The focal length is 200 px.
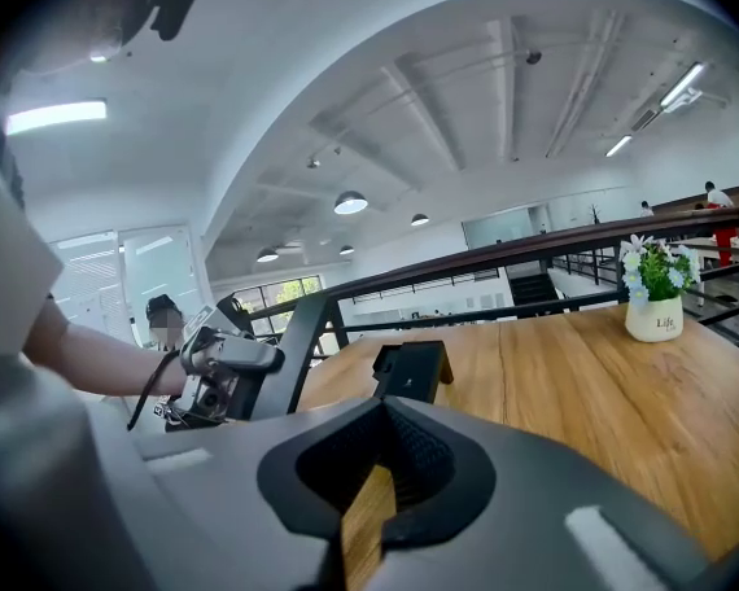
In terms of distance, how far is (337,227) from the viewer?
5973 millimetres

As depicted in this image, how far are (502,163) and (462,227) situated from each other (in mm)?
2068

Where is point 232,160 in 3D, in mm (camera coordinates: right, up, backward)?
(-1233, 1209, -1374)

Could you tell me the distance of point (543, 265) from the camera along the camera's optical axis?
13.679 ft

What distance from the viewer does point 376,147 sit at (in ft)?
10.825

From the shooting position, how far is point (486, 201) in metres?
4.549

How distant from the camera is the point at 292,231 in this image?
5.348 meters

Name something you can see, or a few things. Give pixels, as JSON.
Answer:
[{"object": "handset", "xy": [307, 347]}]

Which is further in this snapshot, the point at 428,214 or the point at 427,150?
the point at 428,214

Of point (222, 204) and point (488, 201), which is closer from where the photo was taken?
point (222, 204)

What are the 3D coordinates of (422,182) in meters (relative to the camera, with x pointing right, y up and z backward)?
(1.424, 3.179, -4.929)

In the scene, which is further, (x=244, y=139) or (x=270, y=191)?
(x=270, y=191)

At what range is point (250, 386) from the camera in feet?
0.681

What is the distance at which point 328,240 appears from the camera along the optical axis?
243.70 inches

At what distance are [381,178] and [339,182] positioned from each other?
1.015 metres

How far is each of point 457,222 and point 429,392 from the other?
6.113 metres

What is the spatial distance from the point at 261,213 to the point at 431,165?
4251 mm

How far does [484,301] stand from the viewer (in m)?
4.835
